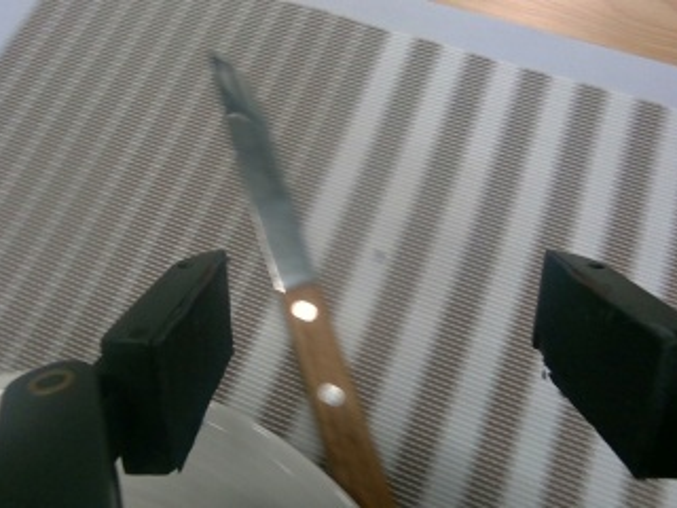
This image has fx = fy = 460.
sensor-to-knife at pixel (303, 286) distance: 0.16 m
sensor-to-striped placemat at pixel (485, 159) distance: 0.17 m
sensor-to-point (519, 100) distance: 0.18 m
sensor-to-point (263, 363) distance: 0.15 m
